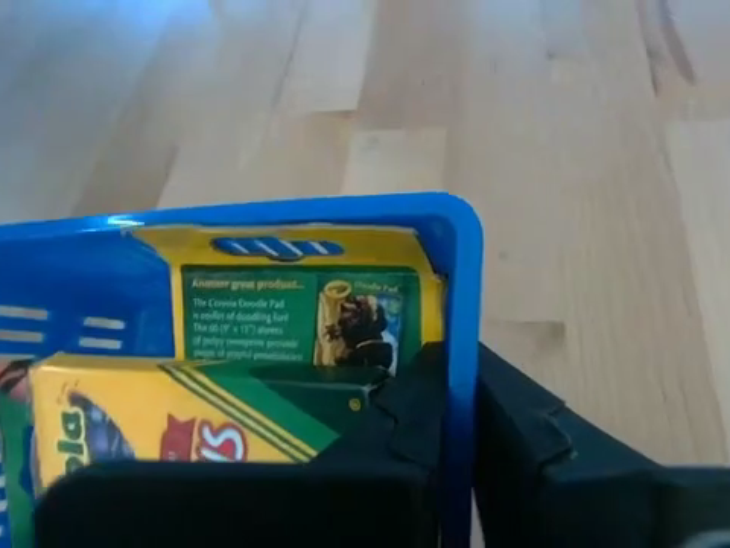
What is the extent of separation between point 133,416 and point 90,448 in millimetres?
16

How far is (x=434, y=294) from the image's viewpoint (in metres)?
0.114

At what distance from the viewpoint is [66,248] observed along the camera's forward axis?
13.6 centimetres

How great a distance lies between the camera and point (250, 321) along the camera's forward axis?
126mm

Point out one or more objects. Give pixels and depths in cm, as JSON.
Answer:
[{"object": "side wall", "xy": [458, 366], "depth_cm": 8.3}]

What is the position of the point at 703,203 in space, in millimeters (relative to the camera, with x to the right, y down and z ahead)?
(134, -28, 184)

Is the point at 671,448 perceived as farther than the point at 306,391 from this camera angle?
Yes

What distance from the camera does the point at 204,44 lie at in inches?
12.22

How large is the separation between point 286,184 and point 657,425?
18.2 cm

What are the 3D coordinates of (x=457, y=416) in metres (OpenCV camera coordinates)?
(0.015, 0.024, 0.081)

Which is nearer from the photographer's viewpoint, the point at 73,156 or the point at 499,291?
the point at 499,291

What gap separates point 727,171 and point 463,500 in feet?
0.621

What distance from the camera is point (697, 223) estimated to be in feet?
0.591

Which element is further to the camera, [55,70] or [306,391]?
[55,70]

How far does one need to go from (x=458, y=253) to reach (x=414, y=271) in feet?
0.091

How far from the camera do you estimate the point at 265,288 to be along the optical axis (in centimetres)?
12.5

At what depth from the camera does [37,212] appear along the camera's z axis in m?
0.267

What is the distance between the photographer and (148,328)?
6.88 inches
